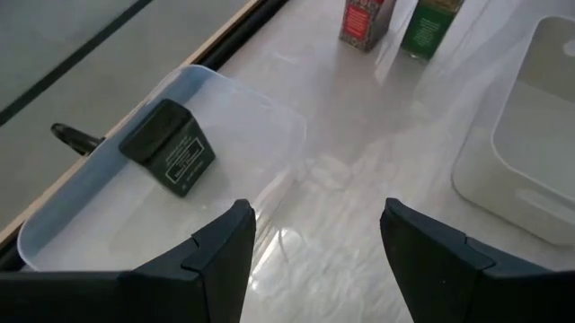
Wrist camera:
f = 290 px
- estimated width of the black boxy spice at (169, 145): 0.056 meters.
